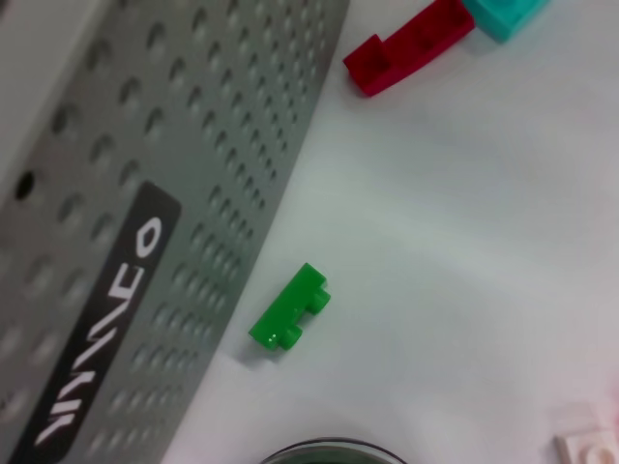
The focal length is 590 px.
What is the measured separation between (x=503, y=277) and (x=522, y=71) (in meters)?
0.08

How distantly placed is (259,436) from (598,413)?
114 millimetres

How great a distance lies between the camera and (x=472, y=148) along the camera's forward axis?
224mm

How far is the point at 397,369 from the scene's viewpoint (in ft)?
0.68

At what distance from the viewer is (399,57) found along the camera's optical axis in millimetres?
226

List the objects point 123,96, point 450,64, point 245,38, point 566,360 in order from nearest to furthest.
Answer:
point 123,96 → point 245,38 → point 566,360 → point 450,64

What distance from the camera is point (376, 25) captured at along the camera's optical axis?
0.24 metres

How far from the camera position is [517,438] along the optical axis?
19.9cm

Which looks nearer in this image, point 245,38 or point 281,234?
point 245,38

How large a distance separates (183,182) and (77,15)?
58 millimetres

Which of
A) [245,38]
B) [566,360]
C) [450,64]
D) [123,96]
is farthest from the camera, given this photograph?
[450,64]

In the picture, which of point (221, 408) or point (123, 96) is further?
point (221, 408)

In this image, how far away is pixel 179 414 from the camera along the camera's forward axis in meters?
0.20

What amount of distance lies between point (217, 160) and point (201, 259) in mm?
28

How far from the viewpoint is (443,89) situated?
0.755ft

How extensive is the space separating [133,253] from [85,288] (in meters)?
0.01

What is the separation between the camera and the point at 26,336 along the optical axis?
9.1 cm

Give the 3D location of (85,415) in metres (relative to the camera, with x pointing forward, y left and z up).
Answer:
(0.121, 0.044, -0.037)

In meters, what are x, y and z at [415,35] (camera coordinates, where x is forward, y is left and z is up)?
(0.227, -0.043, 0.077)

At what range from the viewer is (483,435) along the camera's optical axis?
0.656ft

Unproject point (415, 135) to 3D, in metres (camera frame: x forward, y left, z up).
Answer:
(0.227, -0.043, 0.039)

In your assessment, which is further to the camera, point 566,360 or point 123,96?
point 566,360

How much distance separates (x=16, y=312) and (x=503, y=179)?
179 mm
